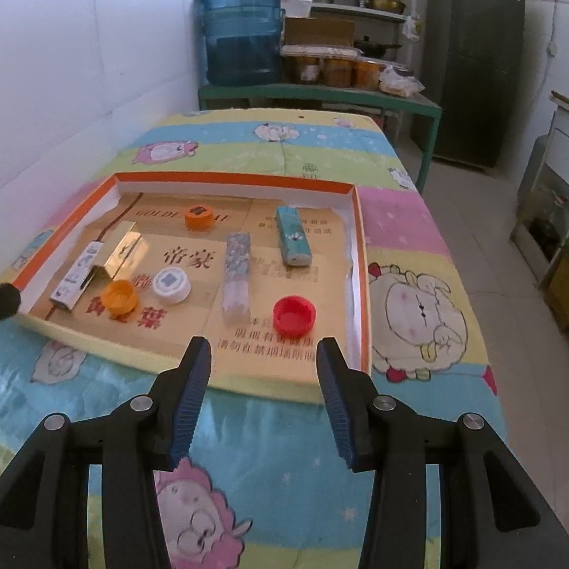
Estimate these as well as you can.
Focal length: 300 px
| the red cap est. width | 3.1 cm |
